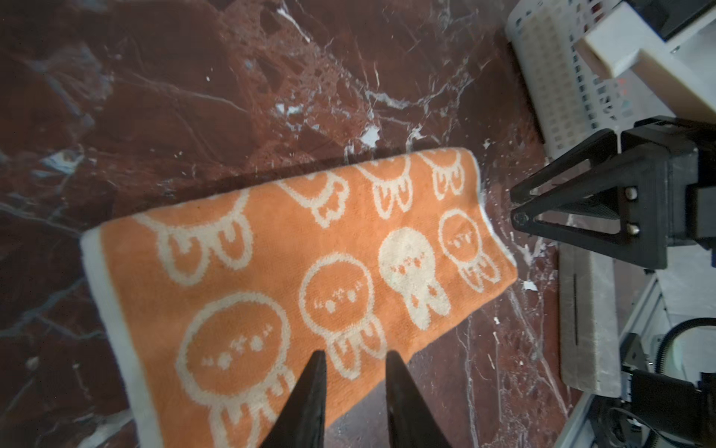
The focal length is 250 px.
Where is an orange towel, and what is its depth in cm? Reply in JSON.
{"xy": [346, 260], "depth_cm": 16.0}
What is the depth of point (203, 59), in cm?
14.8
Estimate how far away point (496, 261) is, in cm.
22.5
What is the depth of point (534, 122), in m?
0.34
